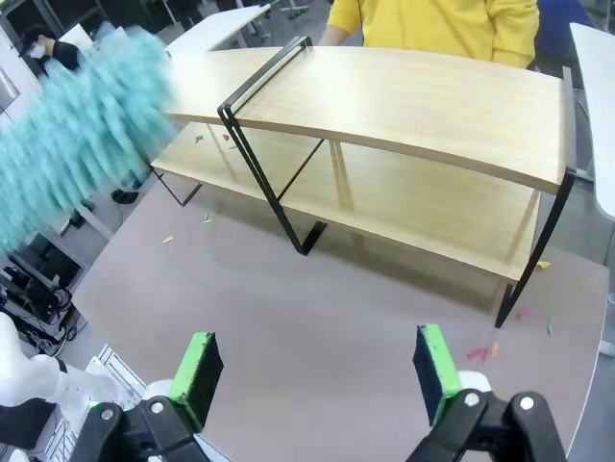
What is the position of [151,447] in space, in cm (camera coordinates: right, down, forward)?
(-5.2, 7.0, 9.3)

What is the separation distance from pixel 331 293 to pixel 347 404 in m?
0.209

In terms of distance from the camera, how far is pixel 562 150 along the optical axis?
0.269 m

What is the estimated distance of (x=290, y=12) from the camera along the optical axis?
3546 millimetres

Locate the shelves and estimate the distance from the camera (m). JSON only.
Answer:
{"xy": [404, 96], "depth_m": 0.368}

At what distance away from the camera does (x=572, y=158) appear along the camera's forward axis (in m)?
0.240

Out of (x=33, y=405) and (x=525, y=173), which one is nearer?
(x=525, y=173)

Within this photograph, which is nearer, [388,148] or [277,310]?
[388,148]

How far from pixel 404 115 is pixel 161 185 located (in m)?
0.848

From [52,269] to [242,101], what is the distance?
7.827 feet

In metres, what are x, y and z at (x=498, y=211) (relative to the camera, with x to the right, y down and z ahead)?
(0.275, -0.038, 0.450)

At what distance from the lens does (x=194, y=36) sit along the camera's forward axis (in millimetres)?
1893

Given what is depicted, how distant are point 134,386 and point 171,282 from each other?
329 millimetres

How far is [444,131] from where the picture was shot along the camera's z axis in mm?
319

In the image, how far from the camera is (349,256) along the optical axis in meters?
0.671

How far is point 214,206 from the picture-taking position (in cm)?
86.1

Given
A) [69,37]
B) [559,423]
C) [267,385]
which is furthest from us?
[69,37]

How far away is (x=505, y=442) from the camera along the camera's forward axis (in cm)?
7.9
